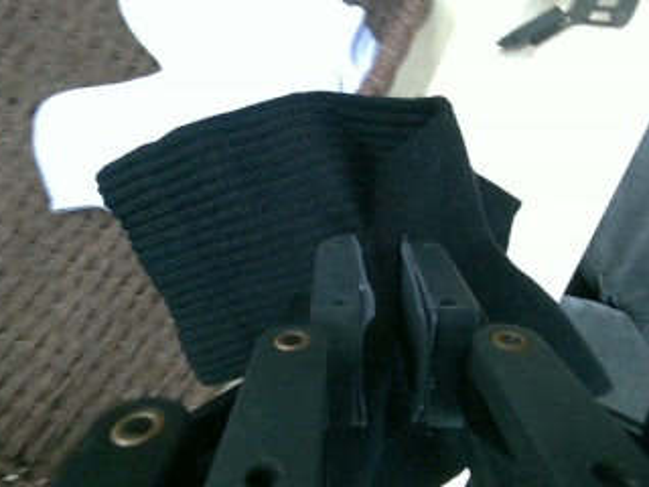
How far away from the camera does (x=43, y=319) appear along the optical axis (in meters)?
0.265

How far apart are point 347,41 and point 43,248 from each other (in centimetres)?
21.7

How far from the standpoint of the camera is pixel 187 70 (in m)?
0.268

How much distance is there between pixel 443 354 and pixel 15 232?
0.915 feet

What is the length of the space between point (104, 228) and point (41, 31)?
0.126m

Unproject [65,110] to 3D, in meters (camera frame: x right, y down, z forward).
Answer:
(-0.156, -0.080, 0.267)

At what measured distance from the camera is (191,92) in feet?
0.876

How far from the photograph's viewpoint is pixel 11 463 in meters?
0.259

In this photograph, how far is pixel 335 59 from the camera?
9.92 inches

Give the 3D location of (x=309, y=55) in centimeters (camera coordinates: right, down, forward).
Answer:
(-0.9, -10.9, 25.5)

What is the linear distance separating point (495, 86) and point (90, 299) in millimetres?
299

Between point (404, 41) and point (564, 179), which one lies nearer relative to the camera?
point (404, 41)

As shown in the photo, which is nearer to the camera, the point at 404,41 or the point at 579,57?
the point at 404,41

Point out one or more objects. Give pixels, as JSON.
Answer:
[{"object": "held black sock", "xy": [311, 203]}]

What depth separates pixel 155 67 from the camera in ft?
0.894

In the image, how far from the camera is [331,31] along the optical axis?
0.837 ft

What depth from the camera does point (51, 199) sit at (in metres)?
0.267

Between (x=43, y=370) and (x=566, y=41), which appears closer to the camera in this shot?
(x=43, y=370)
